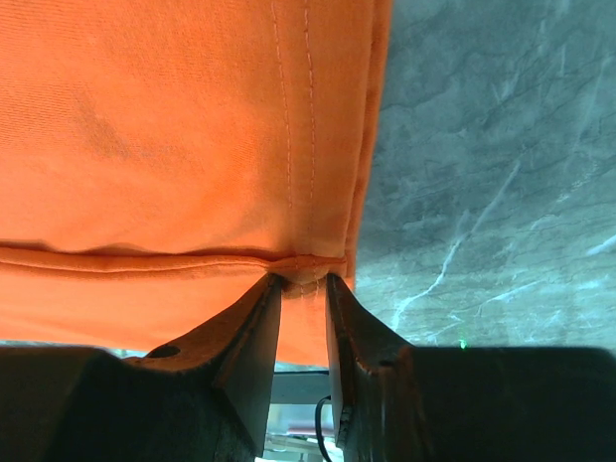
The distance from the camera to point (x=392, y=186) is 0.11 metres.
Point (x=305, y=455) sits 1.08 metres from the camera.
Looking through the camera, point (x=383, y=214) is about 0.12 metres away.
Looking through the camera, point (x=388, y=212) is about 0.12 metres away.
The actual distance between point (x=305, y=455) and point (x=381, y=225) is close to 1.15 metres.
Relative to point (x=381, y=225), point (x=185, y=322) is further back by 0.07 metres.
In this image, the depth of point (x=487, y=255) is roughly 0.13 metres.
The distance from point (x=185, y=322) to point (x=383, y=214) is 0.13 metres.
